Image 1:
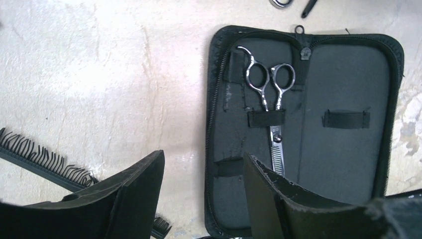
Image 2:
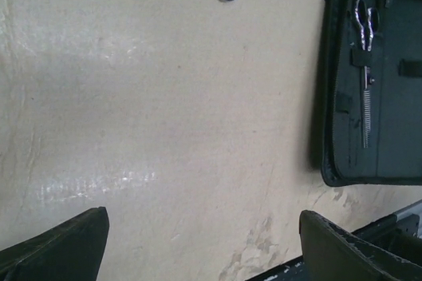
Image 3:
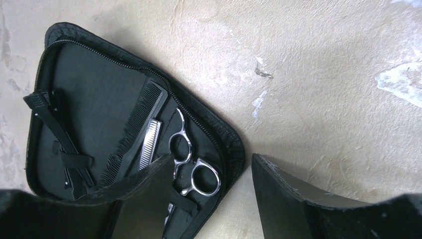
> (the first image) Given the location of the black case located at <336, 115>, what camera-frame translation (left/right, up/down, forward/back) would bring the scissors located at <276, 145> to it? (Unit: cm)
Right 7.0cm, up 3.2cm and forward 1.1cm
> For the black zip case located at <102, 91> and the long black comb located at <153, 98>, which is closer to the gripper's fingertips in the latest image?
The long black comb
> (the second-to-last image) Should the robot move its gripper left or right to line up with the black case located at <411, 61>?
Right
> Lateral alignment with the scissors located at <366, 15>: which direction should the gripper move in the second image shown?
Right
